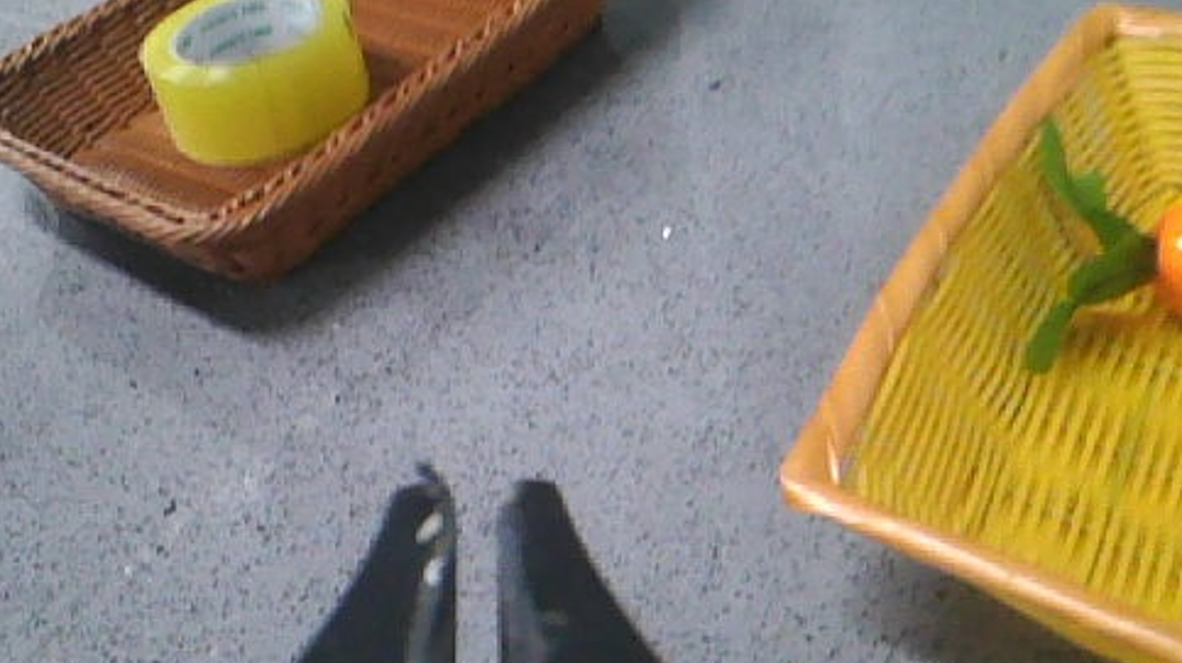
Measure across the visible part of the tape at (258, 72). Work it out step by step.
Real size ≈ 10.6 cm
Edges: (162, 108), (353, 34)
Apparent size = √((353 − 162)² + (108 − 34)²) = 205 px
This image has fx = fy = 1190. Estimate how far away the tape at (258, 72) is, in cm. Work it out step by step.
Depth = focal length × real size / apparent size = 1190 × 10.6 / 205 = 61.5 cm
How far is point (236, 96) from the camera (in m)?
0.594
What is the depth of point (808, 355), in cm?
45.8
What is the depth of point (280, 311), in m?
0.540
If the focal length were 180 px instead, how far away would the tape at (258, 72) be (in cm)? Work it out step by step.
Depth = focal length × real size / apparent size = 180 × 10.6 / 205 = 9.3 cm
